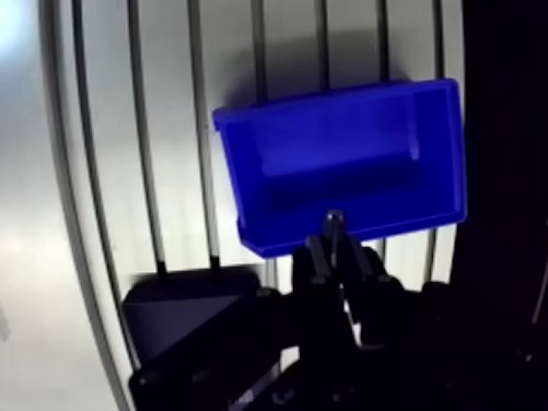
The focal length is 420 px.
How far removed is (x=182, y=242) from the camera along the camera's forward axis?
0.362m

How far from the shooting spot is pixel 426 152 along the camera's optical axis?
326mm

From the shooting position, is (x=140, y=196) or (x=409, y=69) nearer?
(x=409, y=69)

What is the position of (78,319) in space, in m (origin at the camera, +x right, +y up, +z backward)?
(-0.194, -0.114, -0.374)

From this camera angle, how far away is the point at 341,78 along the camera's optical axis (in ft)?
1.061

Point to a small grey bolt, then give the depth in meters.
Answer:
(335, 221), 0.178 meters

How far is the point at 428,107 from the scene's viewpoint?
30.0 centimetres

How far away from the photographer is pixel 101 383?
40.2 centimetres

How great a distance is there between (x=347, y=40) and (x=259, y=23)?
71 millimetres

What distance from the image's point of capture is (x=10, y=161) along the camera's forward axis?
1.051ft

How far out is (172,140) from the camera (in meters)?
0.334

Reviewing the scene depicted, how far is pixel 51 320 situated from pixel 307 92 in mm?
331

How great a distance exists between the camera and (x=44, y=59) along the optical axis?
29.5cm

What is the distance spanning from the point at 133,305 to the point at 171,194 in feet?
0.343

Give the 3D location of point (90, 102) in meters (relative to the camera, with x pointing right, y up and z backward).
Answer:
(-0.153, 0.087, -0.319)

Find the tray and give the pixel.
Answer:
(186, 324)

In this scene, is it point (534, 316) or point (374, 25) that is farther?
point (534, 316)

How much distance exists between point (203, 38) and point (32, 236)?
0.776 ft
